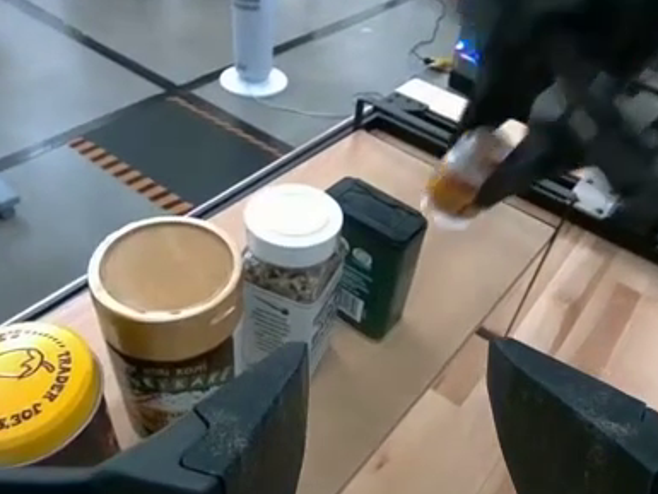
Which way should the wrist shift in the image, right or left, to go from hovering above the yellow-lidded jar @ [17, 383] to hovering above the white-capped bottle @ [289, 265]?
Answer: right
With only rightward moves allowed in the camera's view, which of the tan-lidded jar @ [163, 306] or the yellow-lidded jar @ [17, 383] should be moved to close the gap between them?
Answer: the yellow-lidded jar
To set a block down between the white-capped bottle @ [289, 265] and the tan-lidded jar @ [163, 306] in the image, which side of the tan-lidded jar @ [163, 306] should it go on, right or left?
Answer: right
